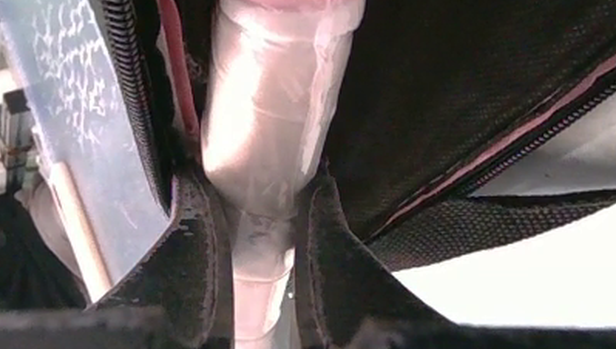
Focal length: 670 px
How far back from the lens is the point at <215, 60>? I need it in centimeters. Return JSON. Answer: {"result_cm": 10.8}
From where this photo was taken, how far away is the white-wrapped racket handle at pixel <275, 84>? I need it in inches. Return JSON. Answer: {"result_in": 4.2}
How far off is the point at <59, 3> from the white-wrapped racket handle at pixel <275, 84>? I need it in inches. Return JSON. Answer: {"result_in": 18.5}
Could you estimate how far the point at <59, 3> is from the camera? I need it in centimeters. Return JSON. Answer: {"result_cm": 51.6}
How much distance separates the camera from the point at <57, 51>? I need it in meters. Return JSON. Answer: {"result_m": 0.574}
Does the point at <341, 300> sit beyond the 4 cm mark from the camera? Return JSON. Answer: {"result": true}
